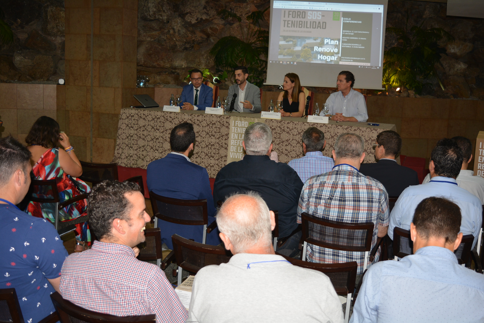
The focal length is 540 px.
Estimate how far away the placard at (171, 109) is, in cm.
676.6
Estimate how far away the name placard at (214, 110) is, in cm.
658.6
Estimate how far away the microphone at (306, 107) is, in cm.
669.2
